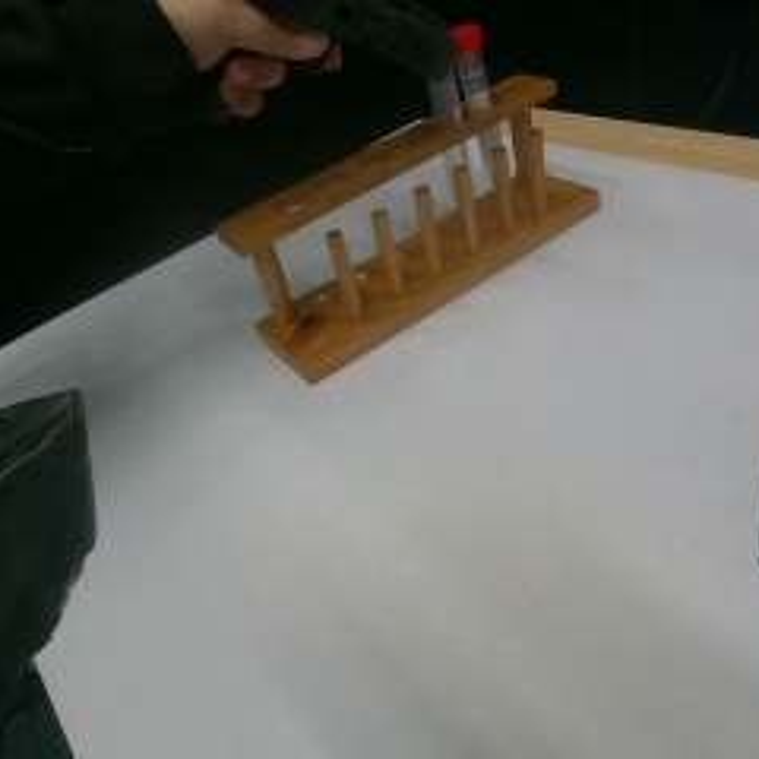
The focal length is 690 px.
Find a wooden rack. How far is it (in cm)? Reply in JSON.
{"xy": [320, 327], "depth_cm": 41.6}
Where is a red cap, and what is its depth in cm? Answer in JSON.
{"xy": [466, 36], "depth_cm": 40.4}
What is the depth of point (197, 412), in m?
0.405
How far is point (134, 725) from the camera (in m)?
0.261
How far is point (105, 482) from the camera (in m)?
0.376
